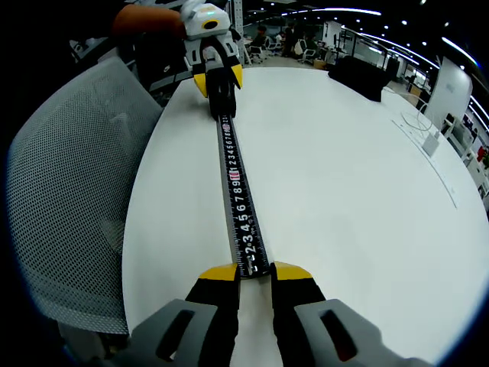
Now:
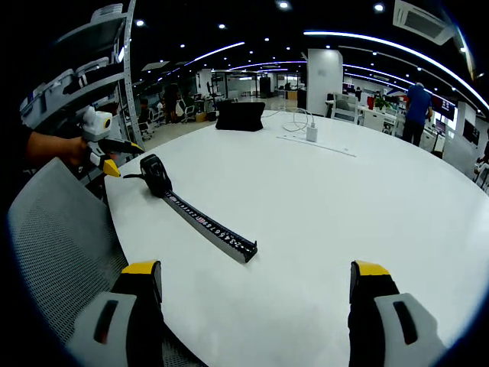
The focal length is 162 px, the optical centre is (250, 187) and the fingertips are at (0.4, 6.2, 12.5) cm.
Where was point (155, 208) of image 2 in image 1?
[203, 133]
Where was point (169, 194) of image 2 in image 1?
[226, 120]
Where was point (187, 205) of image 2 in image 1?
[235, 144]
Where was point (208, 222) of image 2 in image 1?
[240, 180]
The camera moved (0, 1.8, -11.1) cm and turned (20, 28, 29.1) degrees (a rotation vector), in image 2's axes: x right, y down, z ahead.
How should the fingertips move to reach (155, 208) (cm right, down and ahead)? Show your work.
Match in image 1: (203, 133)
Lens distortion: too large to triangulate
Estimated depth ≈ 29.0 cm
Right of the camera ≈ -19.6 cm
Down from the camera ≈ 4.2 cm
Offset = (right, down, depth) - fingertips = (-19.6, 4.2, 29.0) - (0.4, 6.2, 12.5) = (-20.0, -2.0, 16.5) cm
Between the fingers? no
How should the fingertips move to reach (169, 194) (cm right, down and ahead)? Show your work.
Match in image 1: (226, 120)
Lens distortion: too large to triangulate
Estimated depth ≈ 31.2 cm
Right of the camera ≈ -17.2 cm
Down from the camera ≈ 1.4 cm
Offset = (right, down, depth) - fingertips = (-17.2, 1.4, 31.2) - (0.4, 6.2, 12.5) = (-17.6, -4.8, 18.7) cm
Between the fingers? no
